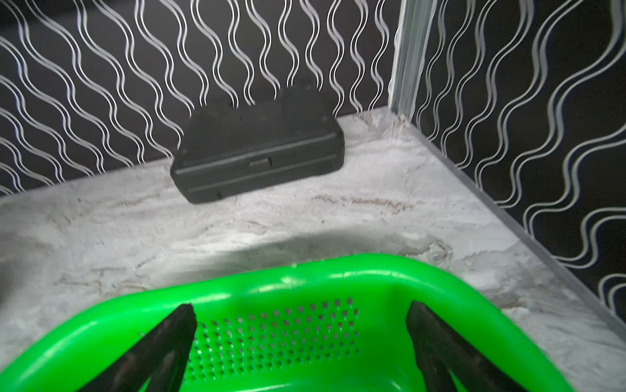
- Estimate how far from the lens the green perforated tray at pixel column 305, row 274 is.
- It's about 0.121 m away.
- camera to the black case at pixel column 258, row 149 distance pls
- I'd estimate 0.282 m.
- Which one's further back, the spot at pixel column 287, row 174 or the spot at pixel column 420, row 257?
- The spot at pixel column 287, row 174 is the more distant one.
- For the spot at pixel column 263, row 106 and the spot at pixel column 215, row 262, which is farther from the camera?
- I think the spot at pixel column 263, row 106.
